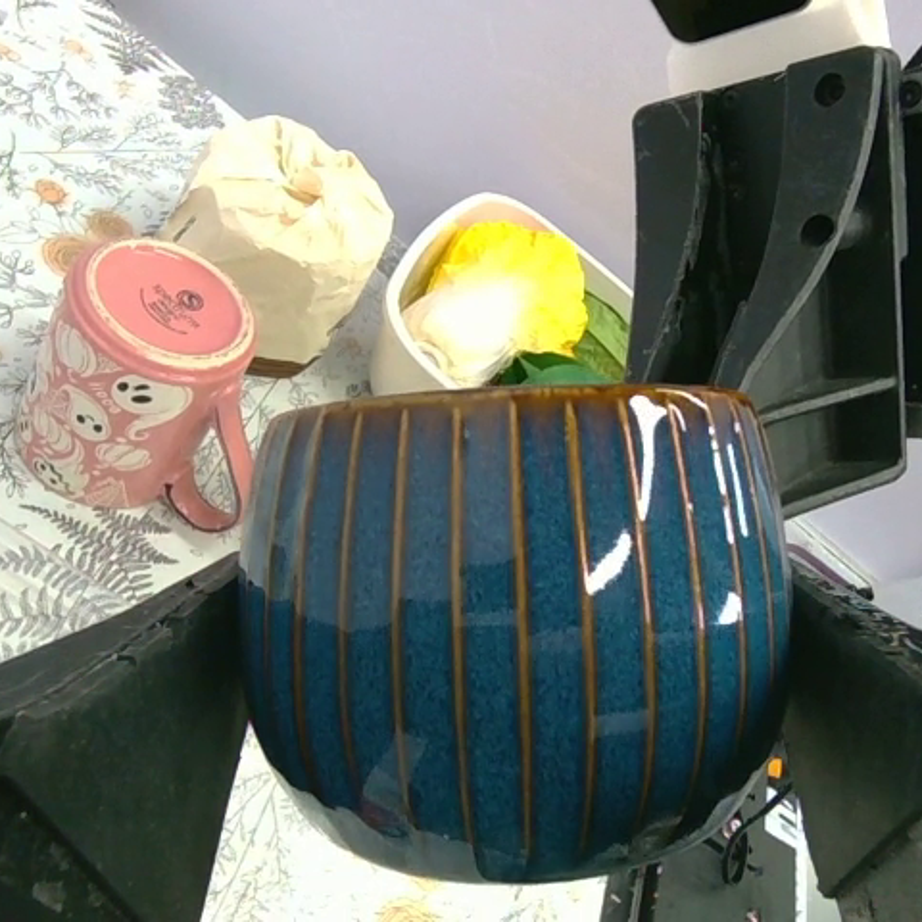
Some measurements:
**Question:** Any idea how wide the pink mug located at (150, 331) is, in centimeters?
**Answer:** About 8.8 cm.

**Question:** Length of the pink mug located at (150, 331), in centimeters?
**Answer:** About 13.5 cm.

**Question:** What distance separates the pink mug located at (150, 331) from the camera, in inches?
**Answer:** About 14.3 in.

